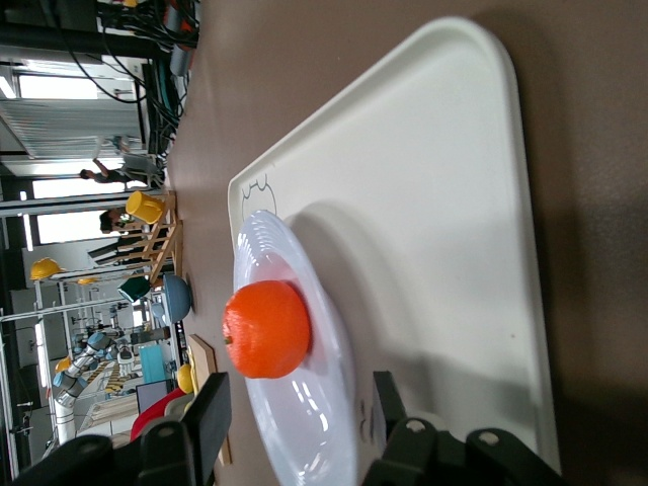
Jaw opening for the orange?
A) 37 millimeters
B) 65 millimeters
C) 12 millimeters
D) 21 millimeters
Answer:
B) 65 millimeters
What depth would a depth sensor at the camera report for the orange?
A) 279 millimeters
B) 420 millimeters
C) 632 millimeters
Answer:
A) 279 millimeters
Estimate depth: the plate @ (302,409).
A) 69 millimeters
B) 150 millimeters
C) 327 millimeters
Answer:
C) 327 millimeters
